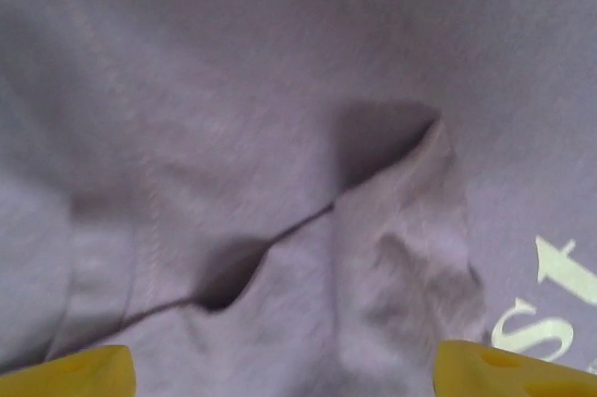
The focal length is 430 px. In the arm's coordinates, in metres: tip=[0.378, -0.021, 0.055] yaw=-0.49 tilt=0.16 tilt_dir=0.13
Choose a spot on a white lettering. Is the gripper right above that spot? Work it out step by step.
White lettering: pixel (579, 283)
Going straight down, the gripper lands at: (266, 273)
Gap right in the picture ≈ 0.106 m
Gap up in the picture ≈ -0.012 m
Picture right, in the arm's axes = (cos(yaw), sin(yaw)) = (cos(-0.49), sin(-0.49)) = (0.882, -0.471)
Picture up, in the arm's axes = (-sin(yaw), cos(yaw)) = (0.471, 0.882)
Move = gap right · picture right + gap up · picture up = 0.106 · (0.882, -0.471) + (-0.012) · (0.471, 0.882) = (0.088, -0.061) m
Target = tip + move = (0.378, -0.021) + (0.088, -0.061) = (0.466, -0.082) m
Length of the move = √(0.088² + (-0.061)²) = 0.107 m
Lined up (within 0.02 m)? 0.107 ≥ 0.02, so no
